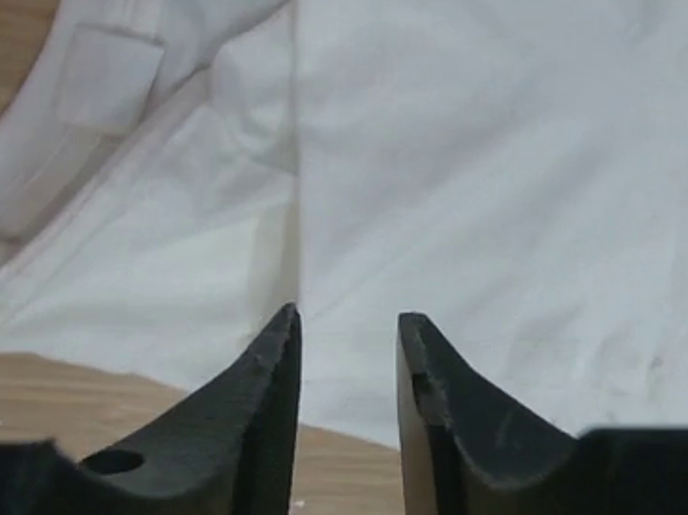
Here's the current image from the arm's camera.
Prompt: What's the distance to point (x=150, y=92) from the camera position, in cm?
Response: 23.8 cm.

Prompt: Which is closer to the camera if you compare point (x=117, y=68) and point (x=165, y=399)?
Response: Point (x=117, y=68).

Prompt: Tell me the depth offset from point (x=576, y=4) to point (x=516, y=353). I need it in cm.
Response: 4.1 cm.

Prompt: Estimate depth: point (x=628, y=58). I need it in cm.
Response: 27.2 cm.

Prompt: If I'm looking through this camera, how far away is point (x=111, y=437), in cm?
Response: 28.1 cm.

Prompt: What's the distance between point (x=165, y=399) and point (x=516, y=353), in cm?
Response: 14.0 cm.

Prompt: Determine the distance from point (x=628, y=58) to point (x=576, y=4). I need it in cm.
Response: 3.2 cm.

